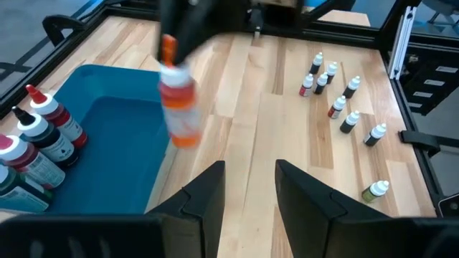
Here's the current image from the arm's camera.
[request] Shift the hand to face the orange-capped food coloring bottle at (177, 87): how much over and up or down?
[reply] 5.8 centimeters left and 2.2 centimeters up
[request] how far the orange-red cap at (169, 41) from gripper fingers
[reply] about 13.8 centimeters
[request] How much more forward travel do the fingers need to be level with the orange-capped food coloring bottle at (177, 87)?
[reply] about 10.9 centimeters
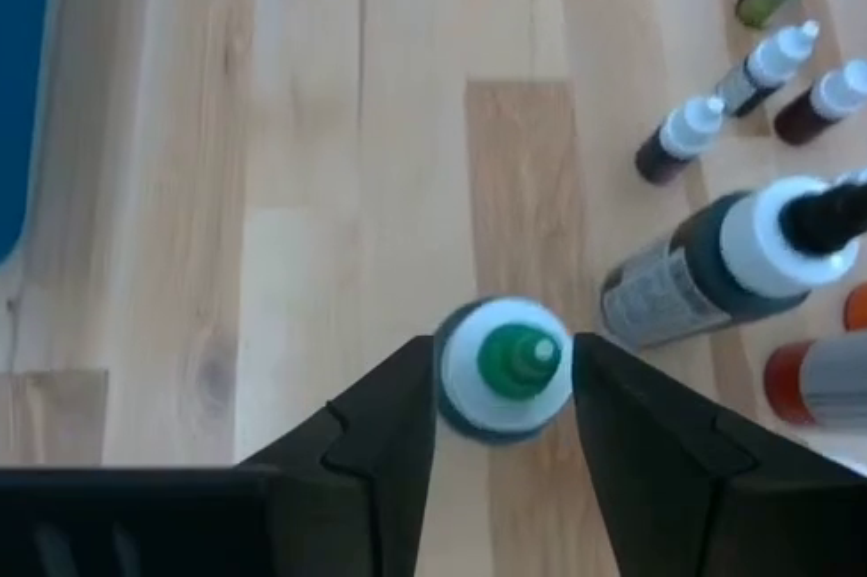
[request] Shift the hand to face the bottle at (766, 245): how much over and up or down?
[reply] 6.1 centimeters right and 1.4 centimeters up
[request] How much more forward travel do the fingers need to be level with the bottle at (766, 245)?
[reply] about 2.9 centimeters
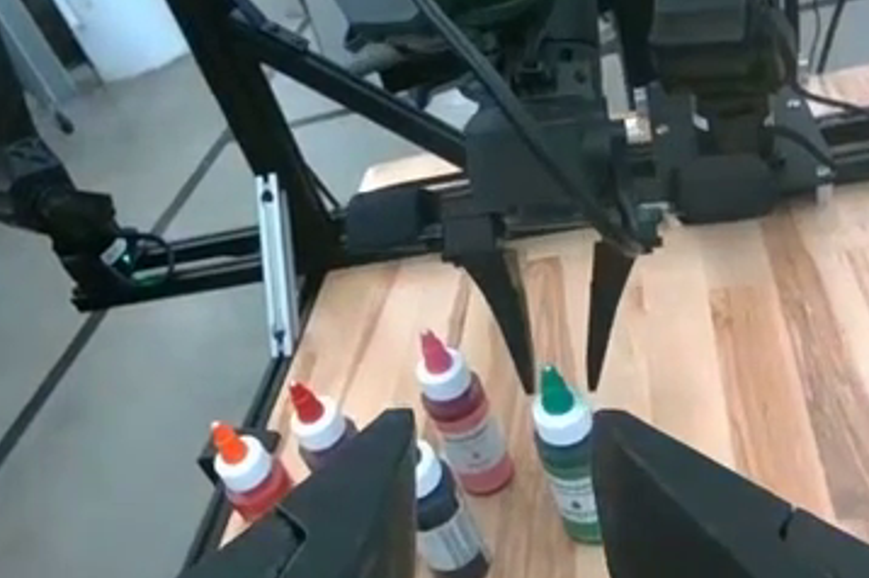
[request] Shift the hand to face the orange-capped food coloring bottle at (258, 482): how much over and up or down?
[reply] 10.3 centimeters left and 18.3 centimeters down
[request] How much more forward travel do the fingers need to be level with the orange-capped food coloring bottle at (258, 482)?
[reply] about 26.7 centimeters
